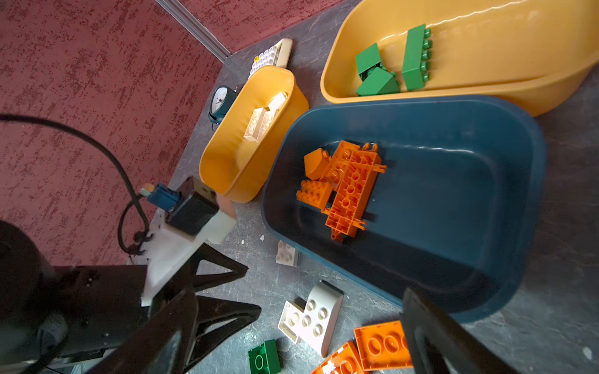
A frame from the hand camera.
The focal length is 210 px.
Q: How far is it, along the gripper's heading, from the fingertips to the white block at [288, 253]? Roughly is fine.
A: 16 cm or so.
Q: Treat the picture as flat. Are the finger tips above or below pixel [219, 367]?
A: The finger tips appear above pixel [219, 367] in the picture.
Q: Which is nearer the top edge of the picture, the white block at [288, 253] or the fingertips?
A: The white block at [288, 253] is closer to the top edge than the fingertips.
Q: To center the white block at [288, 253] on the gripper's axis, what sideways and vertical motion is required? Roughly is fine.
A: It's 1 cm left and 13 cm down.
